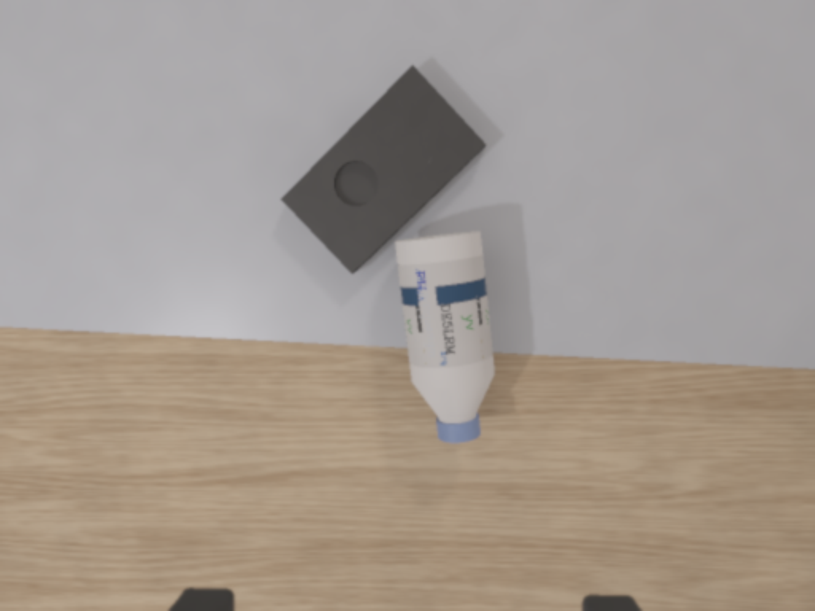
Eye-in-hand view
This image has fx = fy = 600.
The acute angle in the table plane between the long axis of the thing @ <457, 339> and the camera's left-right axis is 83 deg.
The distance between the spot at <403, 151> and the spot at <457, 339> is 13.2 cm.
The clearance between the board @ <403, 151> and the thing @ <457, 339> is 0.6 cm.
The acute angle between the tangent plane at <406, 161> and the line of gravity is 90 deg.
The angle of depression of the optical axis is 80 deg.
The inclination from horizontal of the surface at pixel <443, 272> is 4 deg.
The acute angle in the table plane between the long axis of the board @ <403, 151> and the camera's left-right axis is 44 deg.
